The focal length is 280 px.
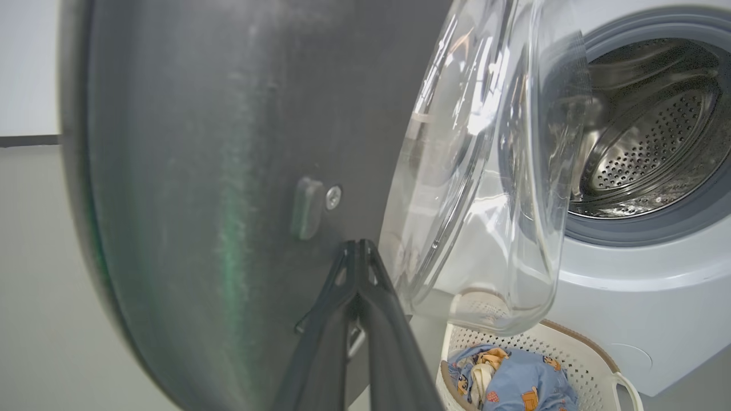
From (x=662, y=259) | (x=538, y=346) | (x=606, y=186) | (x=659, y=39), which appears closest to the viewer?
(x=659, y=39)

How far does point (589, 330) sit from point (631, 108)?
459 mm

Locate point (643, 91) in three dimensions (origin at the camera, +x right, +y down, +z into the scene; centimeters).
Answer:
(56.3, -22.1, 53.2)

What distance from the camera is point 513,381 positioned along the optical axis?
44.9 centimetres

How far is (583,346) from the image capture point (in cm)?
47.5

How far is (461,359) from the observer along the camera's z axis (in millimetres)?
531

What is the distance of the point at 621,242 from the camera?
1.405 ft

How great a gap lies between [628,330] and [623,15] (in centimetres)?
49.9

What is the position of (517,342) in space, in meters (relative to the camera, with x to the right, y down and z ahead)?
(0.295, 0.272, 0.528)

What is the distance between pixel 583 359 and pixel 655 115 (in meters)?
0.510

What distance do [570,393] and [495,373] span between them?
0.437 feet

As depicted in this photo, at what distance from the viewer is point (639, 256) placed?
42.7cm

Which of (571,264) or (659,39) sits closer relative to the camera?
(659,39)

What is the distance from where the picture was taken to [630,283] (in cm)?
44.6

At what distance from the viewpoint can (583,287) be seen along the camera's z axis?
0.469 m

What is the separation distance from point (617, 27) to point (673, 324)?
472mm

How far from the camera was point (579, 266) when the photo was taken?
476 mm

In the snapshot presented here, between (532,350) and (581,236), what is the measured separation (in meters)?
0.240

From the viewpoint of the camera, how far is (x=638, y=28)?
1.017 feet

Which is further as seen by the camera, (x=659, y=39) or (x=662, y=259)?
(x=662, y=259)

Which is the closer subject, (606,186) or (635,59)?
(635,59)

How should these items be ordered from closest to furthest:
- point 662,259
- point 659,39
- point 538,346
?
point 659,39
point 662,259
point 538,346

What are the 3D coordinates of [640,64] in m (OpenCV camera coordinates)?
(0.523, -0.259, 0.497)
